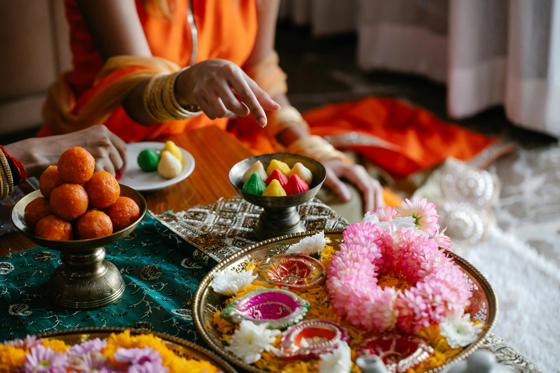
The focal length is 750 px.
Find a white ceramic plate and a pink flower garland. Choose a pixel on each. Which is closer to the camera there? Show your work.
White ceramic plate: pixel (152, 176), depth ≈ 145.6 cm
Pink flower garland: pixel (402, 259), depth ≈ 104.2 cm
Depths: 104.2 < 145.6
Closer: pink flower garland
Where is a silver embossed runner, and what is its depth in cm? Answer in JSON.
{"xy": [236, 225], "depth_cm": 129.7}
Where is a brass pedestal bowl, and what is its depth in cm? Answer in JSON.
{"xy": [82, 261], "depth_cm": 109.1}
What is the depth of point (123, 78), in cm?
159.8
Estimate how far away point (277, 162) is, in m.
1.27
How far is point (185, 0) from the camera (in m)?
1.85
